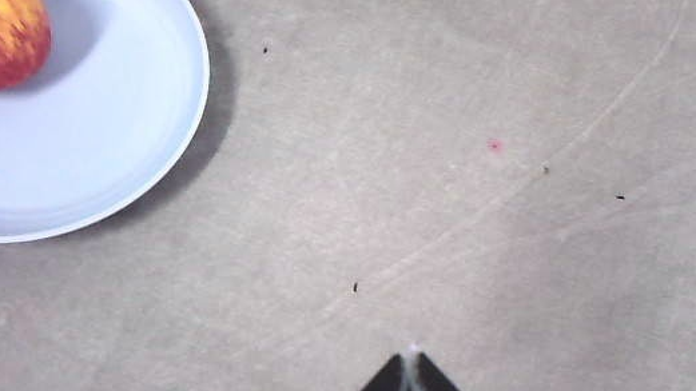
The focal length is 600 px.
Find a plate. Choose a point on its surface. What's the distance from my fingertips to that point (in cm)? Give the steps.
Where the fingertips would meet: at (411, 369), depth ≈ 13.4 cm
Plate: at (92, 135), depth ≈ 35.1 cm
Forward = object depth − fingertip depth = 35.1 − 13.4 = 21.7 cm
Right of the fingertips ≈ -18.5 cm
Down from the fingertips ≈ -9.4 cm
Straight-line distance = √(forward² + right² + down²) = √(21.7² + (-18.5)² + (-9.4)²) = 30.0 cm
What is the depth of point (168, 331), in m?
0.33
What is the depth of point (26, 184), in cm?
33.6
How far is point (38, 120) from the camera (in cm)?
34.8
